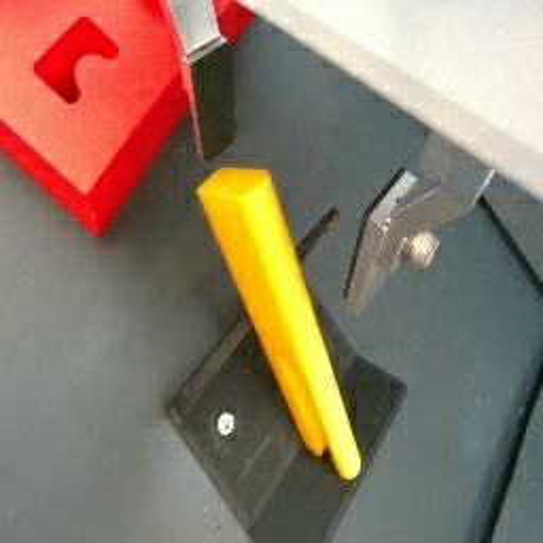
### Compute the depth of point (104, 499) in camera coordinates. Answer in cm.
Depth: 18.8 cm.

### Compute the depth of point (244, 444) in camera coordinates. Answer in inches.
8.3 in, roughly.

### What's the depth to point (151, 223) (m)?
Close to 0.231 m.

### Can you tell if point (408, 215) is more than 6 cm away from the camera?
yes

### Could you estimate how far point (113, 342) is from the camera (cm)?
It's about 20.7 cm away.

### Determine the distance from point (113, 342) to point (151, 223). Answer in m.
It's about 0.065 m.

